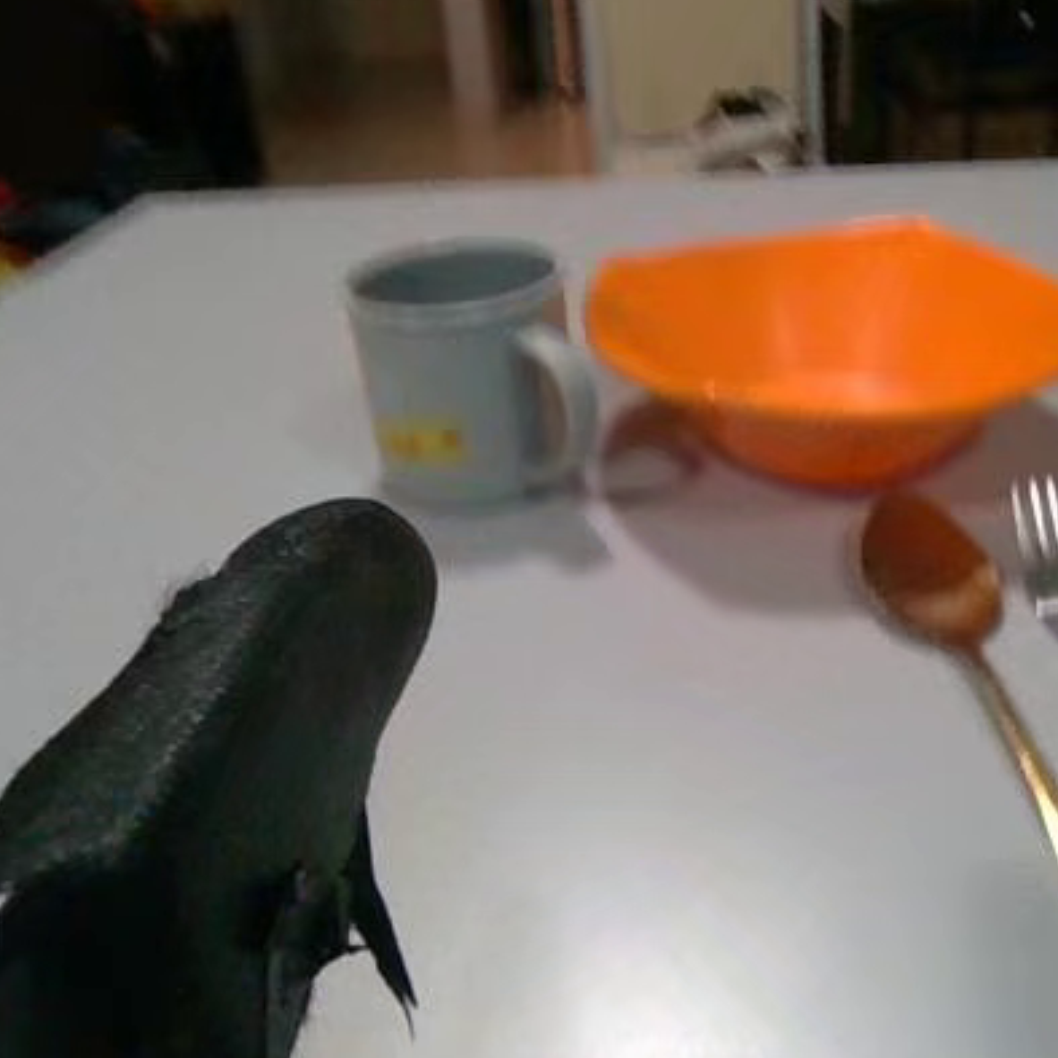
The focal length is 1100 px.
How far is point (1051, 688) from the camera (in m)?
0.301
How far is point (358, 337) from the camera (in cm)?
37.8
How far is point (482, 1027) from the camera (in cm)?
22.3
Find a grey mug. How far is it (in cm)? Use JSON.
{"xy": [476, 385], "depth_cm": 37.3}
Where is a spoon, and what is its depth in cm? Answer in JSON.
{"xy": [930, 573], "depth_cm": 34.1}
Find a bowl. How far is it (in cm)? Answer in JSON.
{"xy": [841, 353], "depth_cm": 47.5}
